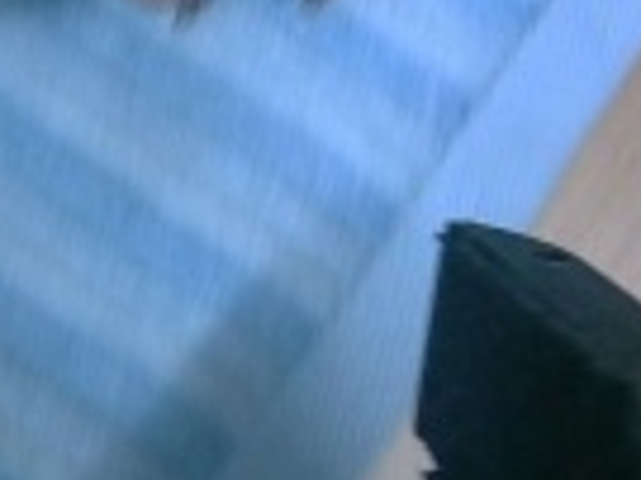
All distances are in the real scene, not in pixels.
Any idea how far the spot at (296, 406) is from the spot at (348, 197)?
Around 27 mm.

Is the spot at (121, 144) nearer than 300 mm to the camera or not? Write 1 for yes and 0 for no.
1

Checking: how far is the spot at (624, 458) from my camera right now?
Around 75 mm.

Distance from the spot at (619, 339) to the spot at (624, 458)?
Around 10 mm.

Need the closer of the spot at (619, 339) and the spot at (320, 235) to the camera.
The spot at (619, 339).

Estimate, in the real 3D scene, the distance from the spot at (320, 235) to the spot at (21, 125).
Around 40 mm.

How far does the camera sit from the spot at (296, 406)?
Around 126 mm.

